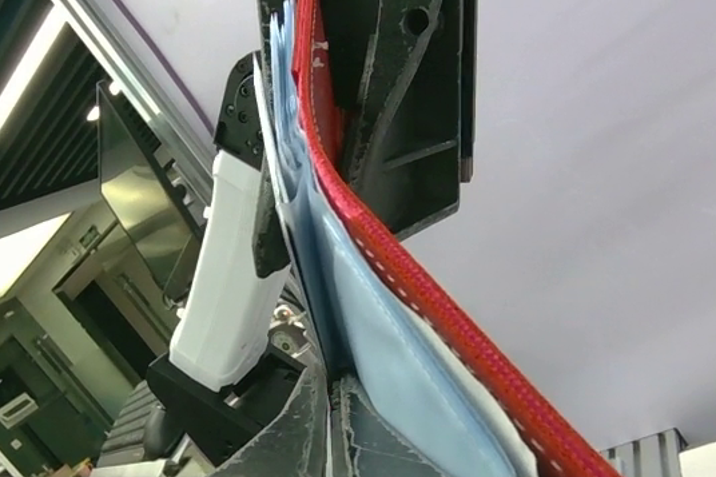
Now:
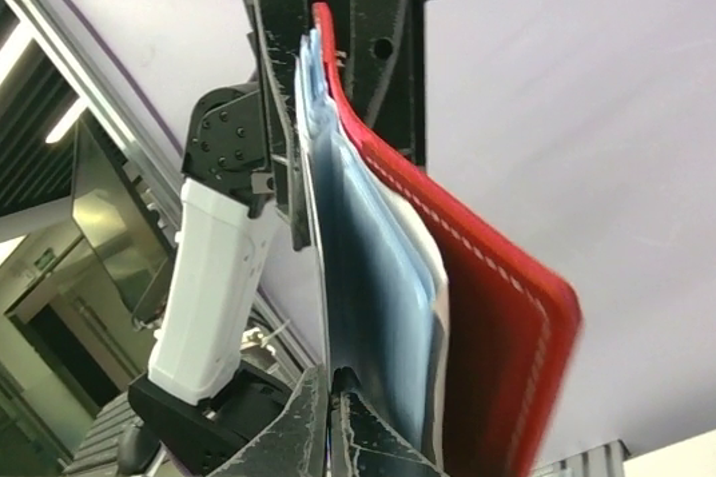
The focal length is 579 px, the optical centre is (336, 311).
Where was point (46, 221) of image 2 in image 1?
[89, 198]
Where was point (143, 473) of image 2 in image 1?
[169, 457]
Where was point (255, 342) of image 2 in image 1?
[283, 320]
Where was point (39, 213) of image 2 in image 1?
[83, 190]
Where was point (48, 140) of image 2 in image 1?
[89, 118]
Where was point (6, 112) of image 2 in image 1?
[47, 91]
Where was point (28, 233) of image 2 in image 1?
[73, 210]
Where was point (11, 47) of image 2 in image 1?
[50, 24]
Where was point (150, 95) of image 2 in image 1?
[176, 65]
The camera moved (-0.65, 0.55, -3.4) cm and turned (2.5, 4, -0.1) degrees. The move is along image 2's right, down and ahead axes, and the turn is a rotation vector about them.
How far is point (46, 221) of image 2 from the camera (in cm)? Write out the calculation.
Match in image 1: (89, 198)
Lens distortion: small
With the camera's turn undone = (89, 198) rotated by (-2.5, -4, 0.1) degrees = (42, 220)
Shift in x = 42 - 46 = -4 px, too small to triangulate
Depth: about 448.5 cm
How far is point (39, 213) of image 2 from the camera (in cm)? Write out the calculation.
Match in image 1: (83, 190)
Lens distortion: small
With the camera's turn undone = (83, 190) rotated by (-2.5, -4, 0.1) degrees = (36, 212)
Shift in x = 36 - 39 = -3 px, too small to triangulate
Depth: about 441.6 cm
